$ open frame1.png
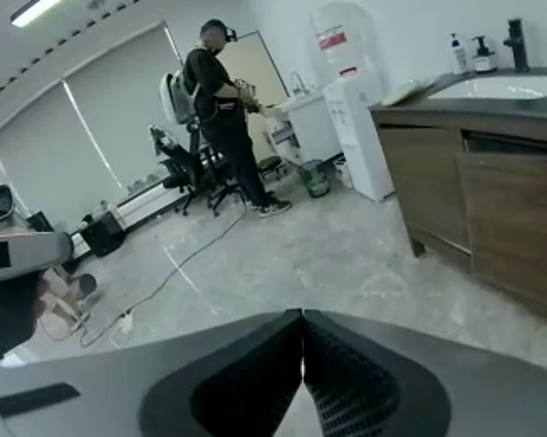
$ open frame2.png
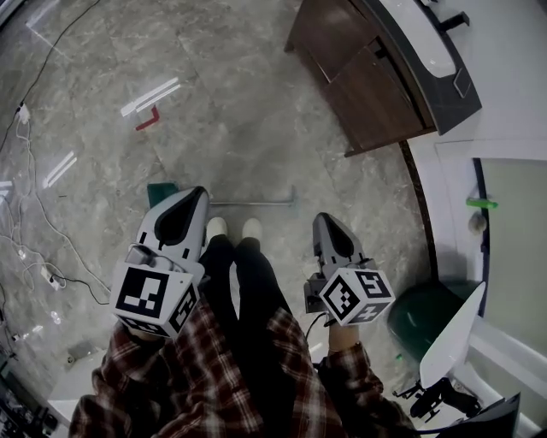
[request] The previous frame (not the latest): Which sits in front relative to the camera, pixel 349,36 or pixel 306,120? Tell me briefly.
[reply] Pixel 349,36 is nearer the lens.
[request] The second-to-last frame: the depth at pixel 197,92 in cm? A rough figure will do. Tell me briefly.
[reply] Somewhere near 171 cm.
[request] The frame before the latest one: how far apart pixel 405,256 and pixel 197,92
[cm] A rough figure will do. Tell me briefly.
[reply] The distance is about 175 cm.
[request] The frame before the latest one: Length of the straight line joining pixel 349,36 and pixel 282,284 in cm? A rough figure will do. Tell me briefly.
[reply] It's about 152 cm.
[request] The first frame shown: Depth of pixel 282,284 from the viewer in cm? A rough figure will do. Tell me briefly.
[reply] I'd say 144 cm.
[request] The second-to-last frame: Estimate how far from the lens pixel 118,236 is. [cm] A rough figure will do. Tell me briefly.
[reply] Approximately 369 cm.
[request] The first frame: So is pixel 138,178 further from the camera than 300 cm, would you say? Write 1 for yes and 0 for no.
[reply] 1
